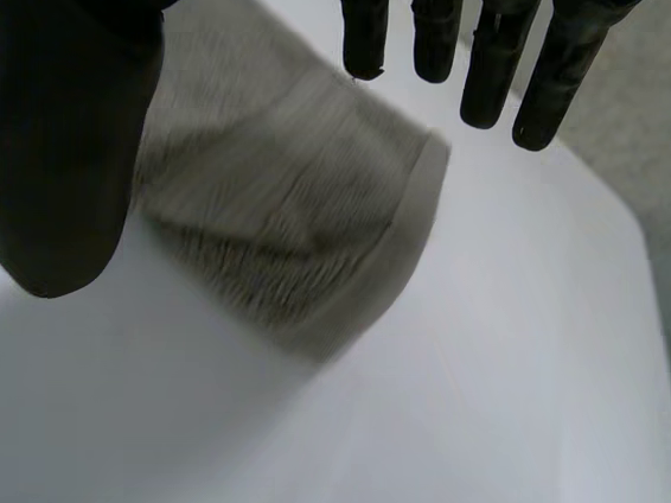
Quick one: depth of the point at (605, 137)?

597mm

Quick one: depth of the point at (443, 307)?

249mm

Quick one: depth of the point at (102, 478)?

131mm

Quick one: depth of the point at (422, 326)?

232mm

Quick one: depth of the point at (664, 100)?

549mm

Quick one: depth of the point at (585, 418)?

277mm

